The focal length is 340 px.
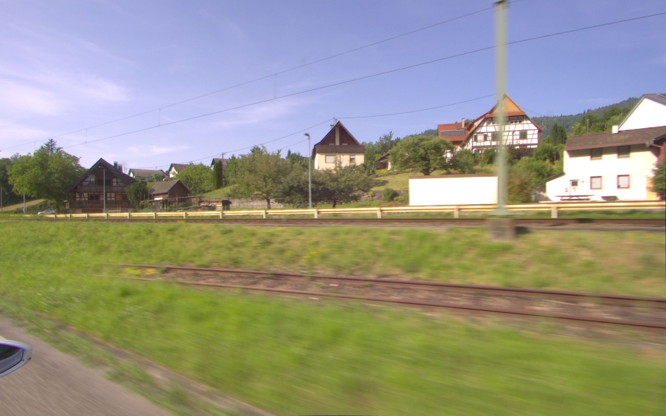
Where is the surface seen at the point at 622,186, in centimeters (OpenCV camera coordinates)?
(2673, -249, 3144)

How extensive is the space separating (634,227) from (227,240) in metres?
11.7

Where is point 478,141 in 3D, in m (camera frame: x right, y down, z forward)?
(25.45, -12.33, 59.65)

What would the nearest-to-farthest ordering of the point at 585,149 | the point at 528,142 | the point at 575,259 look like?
the point at 575,259, the point at 585,149, the point at 528,142

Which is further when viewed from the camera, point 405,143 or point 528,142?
point 528,142

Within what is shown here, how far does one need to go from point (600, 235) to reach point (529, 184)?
16102 millimetres

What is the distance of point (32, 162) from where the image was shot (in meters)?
62.5

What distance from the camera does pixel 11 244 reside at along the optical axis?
43.5 feet

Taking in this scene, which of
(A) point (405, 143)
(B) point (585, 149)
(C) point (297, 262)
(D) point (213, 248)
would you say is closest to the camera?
(C) point (297, 262)

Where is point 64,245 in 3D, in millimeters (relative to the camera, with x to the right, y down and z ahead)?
(-10642, 1183, 13491)

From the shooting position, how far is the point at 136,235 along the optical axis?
13167mm

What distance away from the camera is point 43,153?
65.0 metres

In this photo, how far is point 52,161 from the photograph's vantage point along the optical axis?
222ft

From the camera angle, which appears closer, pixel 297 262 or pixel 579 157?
pixel 297 262

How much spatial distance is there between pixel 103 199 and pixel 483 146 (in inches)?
2535

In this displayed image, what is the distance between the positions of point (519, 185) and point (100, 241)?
22.6 m

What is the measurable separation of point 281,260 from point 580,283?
22.4ft

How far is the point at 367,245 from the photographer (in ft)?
29.5

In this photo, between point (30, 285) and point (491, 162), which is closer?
point (30, 285)

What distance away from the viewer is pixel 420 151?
40.5 m

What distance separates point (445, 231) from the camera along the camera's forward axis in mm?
9436

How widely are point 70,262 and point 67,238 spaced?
591 centimetres

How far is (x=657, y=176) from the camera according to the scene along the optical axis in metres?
25.2
